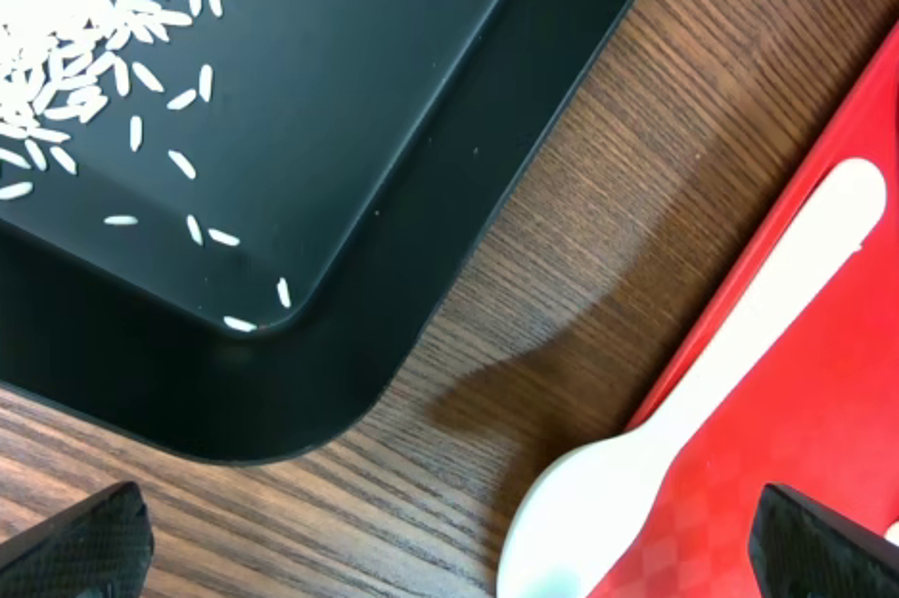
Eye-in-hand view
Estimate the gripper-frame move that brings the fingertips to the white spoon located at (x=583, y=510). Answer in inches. right by 1.4 in, then down by 2.2 in, then forward by 2.2 in
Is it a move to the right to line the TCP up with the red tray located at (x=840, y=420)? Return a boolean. true
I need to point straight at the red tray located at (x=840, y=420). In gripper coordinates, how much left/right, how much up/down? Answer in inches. right by 5.1 in, then down by 2.2 in
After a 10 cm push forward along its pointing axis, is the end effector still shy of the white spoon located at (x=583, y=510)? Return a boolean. false
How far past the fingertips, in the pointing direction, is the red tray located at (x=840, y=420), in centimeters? approximately 9.8 cm
